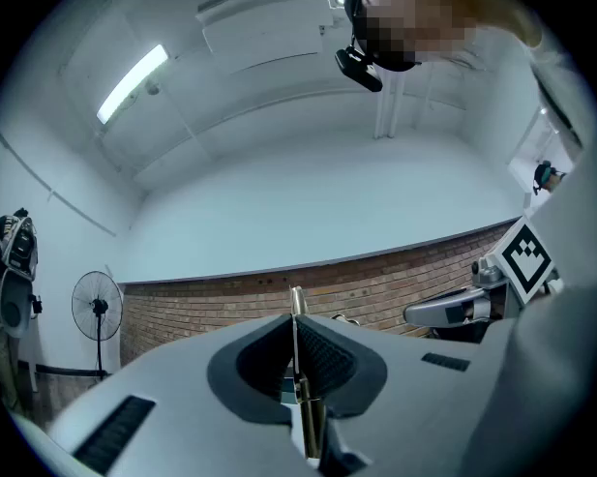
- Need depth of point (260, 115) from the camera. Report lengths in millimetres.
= 1460
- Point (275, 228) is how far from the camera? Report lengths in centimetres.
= 111.8
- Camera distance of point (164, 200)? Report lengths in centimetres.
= 172.0
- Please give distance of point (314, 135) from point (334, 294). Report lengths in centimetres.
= 184.9
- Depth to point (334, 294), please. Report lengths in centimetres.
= 96.1
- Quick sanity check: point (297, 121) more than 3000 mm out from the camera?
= No.
